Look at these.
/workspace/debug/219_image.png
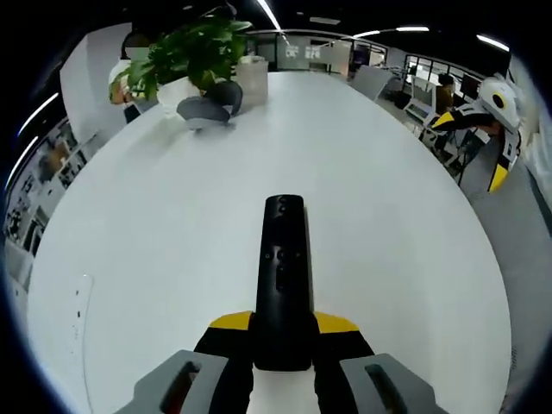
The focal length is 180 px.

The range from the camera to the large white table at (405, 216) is 18.0 cm.
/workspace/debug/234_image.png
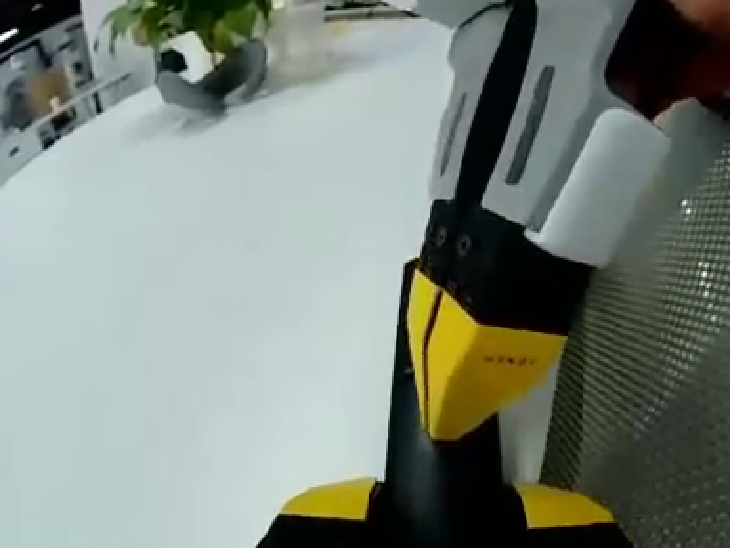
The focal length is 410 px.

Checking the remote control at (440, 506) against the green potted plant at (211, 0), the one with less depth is the remote control.
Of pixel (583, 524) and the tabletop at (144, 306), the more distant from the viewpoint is the tabletop at (144, 306).
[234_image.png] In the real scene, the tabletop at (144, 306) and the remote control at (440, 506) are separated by 20.3 cm, point to point.
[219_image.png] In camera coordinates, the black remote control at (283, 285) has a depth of 11.3 cm.
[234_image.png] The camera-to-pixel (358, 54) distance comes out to 68.9 cm.
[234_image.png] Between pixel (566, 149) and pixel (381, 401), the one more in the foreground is pixel (566, 149).
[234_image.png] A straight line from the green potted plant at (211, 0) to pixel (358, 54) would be 31.3 cm long.
